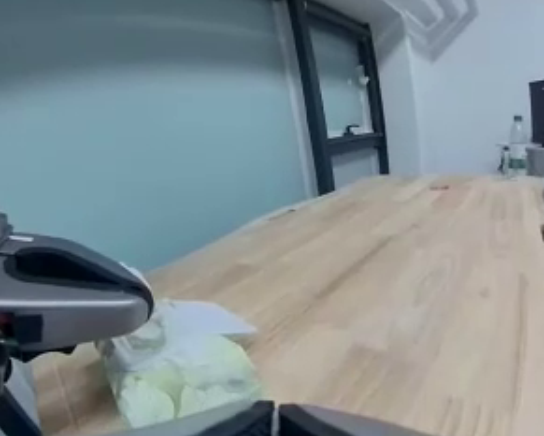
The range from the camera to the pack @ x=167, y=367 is 17.9 centimeters.
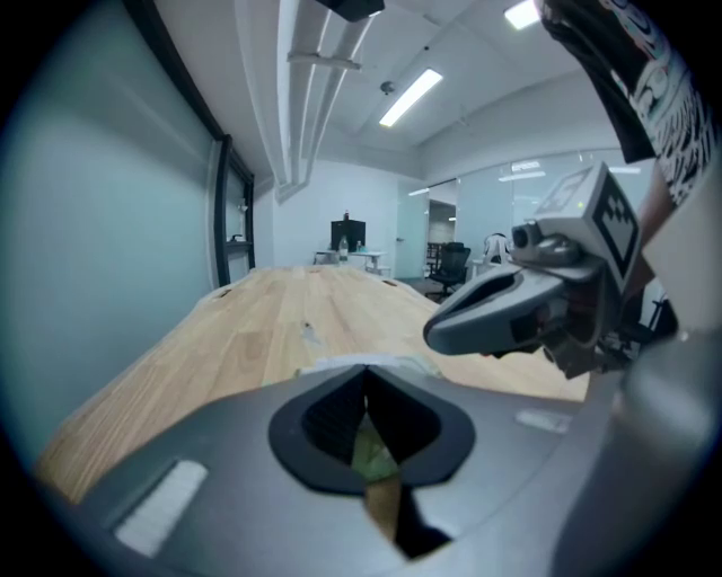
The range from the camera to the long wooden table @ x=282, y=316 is 38.7 centimeters.
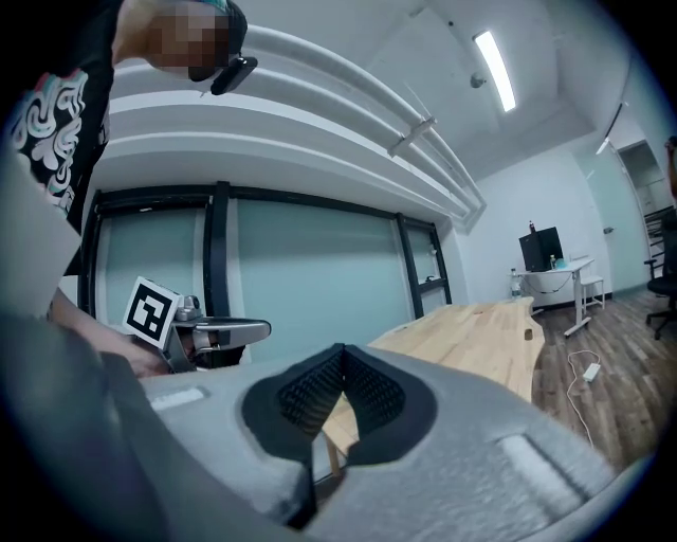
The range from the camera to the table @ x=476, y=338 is 53.7 centimeters.
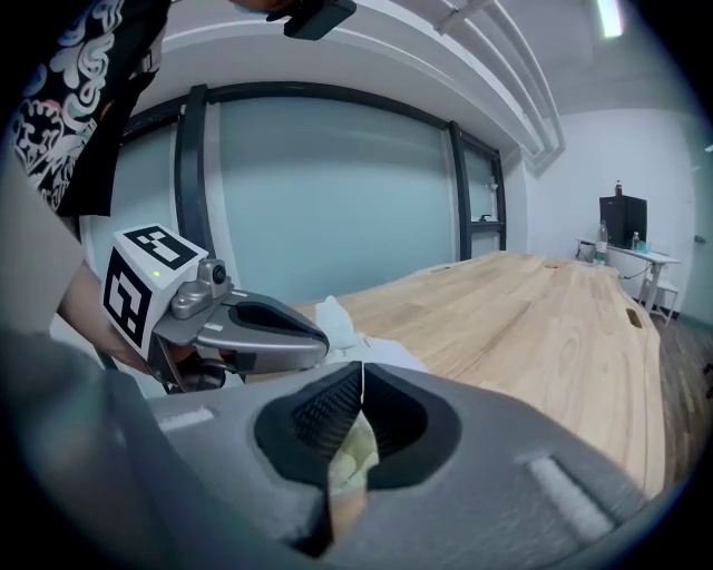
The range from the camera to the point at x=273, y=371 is 11.6 centimeters.
